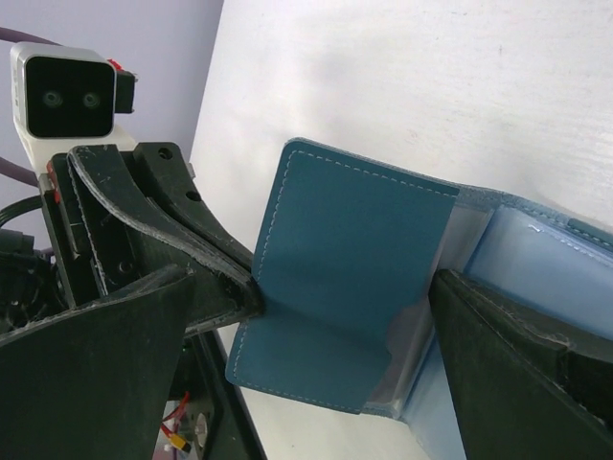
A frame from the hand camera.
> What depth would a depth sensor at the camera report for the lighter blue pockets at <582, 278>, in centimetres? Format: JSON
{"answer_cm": 11.2}
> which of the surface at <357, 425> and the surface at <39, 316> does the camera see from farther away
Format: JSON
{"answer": "surface at <39, 316>"}
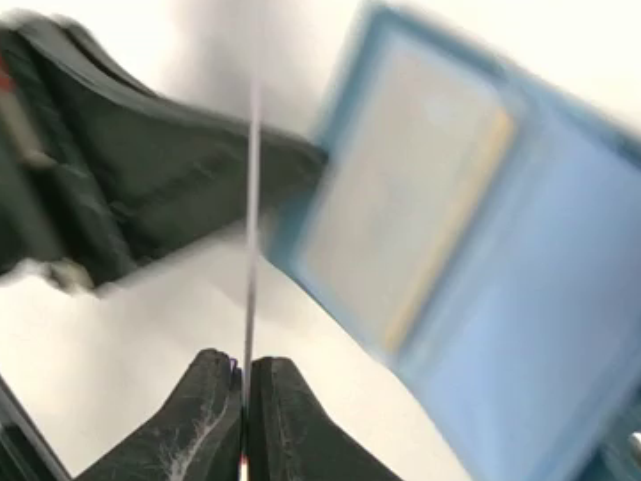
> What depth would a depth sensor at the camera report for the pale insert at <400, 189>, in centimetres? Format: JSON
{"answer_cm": 26.3}
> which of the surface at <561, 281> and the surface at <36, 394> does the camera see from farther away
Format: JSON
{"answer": "surface at <36, 394>"}
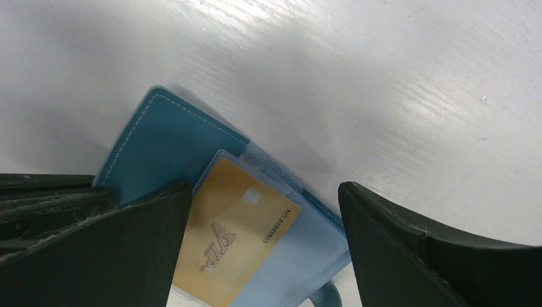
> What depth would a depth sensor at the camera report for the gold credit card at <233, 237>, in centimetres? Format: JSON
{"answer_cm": 15.7}
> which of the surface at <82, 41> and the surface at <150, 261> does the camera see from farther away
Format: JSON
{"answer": "surface at <82, 41>"}
